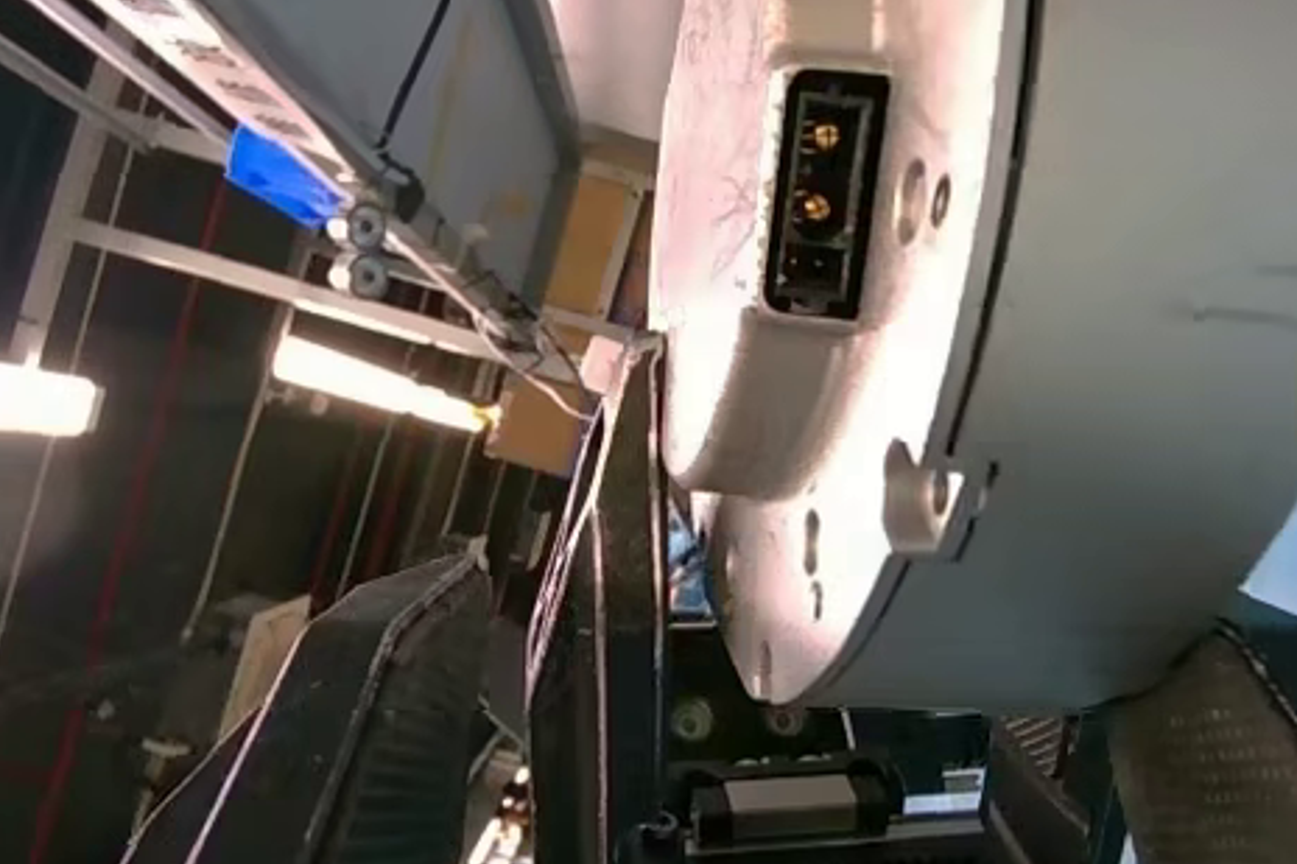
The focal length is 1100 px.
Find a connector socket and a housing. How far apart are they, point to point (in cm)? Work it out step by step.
Connector socket: pixel (834, 183), depth ≈ 7.4 cm
Housing: pixel (1228, 236), depth ≈ 6.2 cm
Gap across the image ≈ 2.1 cm
Depth gap = 7.4 - 6.2 = 1.2 cm
Straight-line distance = sqrt(gap across the image^2 + depth gap^2) = sqrt(2.1^2 + 1.2^2) = 2.4 cm
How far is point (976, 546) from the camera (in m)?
0.07
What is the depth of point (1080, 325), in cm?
6.3
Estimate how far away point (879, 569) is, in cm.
7.1
